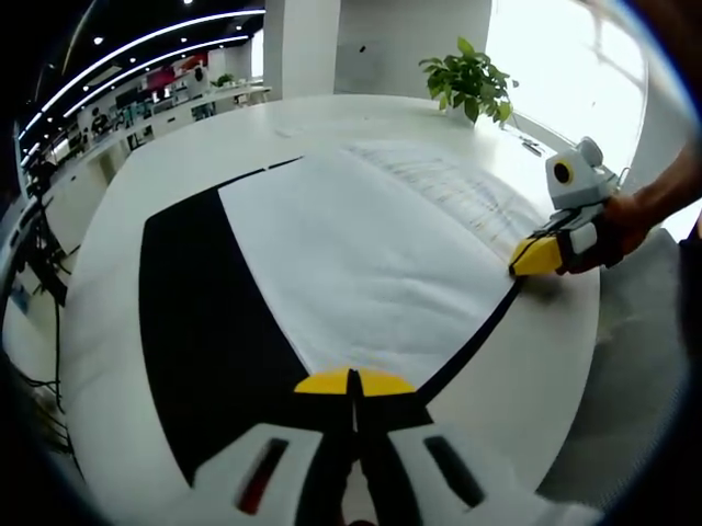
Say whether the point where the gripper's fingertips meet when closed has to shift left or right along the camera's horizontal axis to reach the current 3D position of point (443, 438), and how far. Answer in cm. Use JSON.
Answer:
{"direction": "right", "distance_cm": 2.3}

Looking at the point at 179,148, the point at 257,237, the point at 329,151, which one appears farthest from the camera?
the point at 179,148

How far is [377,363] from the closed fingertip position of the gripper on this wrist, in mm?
14

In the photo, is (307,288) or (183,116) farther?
(183,116)

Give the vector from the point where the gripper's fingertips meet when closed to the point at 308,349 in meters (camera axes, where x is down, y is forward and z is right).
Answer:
(-0.008, 0.013, -0.030)

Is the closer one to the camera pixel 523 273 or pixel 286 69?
pixel 523 273

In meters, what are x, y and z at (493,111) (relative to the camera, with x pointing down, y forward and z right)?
(-0.623, 0.663, 0.571)

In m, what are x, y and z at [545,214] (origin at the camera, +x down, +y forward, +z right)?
(-0.082, 0.282, 0.322)

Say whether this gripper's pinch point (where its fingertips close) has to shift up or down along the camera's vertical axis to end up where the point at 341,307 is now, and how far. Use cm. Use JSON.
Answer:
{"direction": "up", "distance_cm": 3.0}

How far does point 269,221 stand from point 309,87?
2925 millimetres

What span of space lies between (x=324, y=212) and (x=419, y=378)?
16.5 centimetres

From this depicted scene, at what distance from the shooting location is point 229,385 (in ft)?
0.35

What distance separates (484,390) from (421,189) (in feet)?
0.71

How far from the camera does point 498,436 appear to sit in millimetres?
91

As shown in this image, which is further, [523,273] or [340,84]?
[340,84]

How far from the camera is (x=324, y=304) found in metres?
0.15

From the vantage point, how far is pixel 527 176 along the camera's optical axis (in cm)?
39.3

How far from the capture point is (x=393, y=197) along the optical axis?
0.24 meters

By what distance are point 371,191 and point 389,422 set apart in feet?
0.73

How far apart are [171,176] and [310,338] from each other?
37.9cm

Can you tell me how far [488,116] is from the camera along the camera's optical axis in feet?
2.33

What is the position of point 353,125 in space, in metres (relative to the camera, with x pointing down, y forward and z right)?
(-0.317, 0.464, 0.000)

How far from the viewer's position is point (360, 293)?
15.7cm

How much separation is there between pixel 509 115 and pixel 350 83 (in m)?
2.95

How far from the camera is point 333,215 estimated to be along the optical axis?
213 millimetres

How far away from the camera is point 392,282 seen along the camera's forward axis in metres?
0.16

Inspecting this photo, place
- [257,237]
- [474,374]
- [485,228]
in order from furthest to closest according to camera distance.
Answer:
[485,228], [257,237], [474,374]
